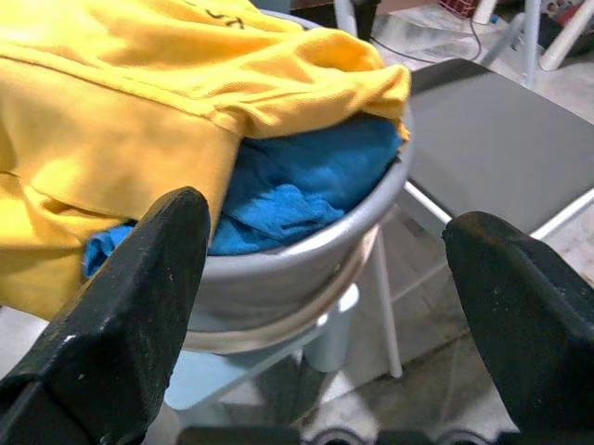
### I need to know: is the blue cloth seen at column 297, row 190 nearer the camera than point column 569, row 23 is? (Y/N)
Y

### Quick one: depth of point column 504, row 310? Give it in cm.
7.5cm

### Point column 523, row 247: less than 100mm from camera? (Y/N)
Y

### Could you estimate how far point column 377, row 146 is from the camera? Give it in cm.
25.4cm

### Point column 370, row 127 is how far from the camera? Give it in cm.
25.0cm

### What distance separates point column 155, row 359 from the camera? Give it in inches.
2.7in

